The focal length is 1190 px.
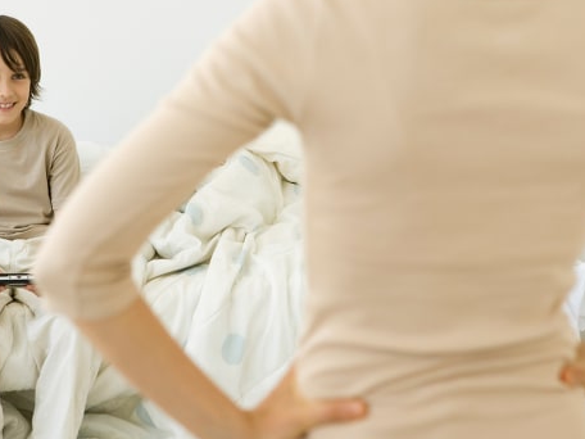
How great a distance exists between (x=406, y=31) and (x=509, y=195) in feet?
0.45

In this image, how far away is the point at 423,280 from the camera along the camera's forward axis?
813 millimetres

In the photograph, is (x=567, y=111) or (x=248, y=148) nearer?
(x=567, y=111)

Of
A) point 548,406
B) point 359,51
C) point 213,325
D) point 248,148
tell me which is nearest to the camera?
point 359,51

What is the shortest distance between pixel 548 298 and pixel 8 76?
2.24 m

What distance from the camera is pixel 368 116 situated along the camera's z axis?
753 mm

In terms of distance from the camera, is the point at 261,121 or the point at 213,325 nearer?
the point at 261,121

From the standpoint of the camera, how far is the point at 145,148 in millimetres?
753

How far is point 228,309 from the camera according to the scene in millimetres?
2836

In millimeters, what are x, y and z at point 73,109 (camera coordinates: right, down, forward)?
(-669, -336, 3615)

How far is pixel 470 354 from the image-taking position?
2.74 feet

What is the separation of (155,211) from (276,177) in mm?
2618

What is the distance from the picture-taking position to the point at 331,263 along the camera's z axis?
2.68ft

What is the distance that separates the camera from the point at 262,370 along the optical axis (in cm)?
283

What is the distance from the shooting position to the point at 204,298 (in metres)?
2.84

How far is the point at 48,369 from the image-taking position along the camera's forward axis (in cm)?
275

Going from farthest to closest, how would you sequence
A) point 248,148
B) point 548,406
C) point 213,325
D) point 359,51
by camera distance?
1. point 248,148
2. point 213,325
3. point 548,406
4. point 359,51

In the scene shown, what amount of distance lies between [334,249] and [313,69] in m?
0.13

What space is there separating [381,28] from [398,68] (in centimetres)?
3

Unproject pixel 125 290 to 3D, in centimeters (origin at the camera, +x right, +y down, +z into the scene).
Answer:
(-12, 5, 82)

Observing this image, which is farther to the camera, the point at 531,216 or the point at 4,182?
the point at 4,182

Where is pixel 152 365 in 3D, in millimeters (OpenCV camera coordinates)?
(-102, 105, 858)

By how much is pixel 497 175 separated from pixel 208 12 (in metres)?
2.95
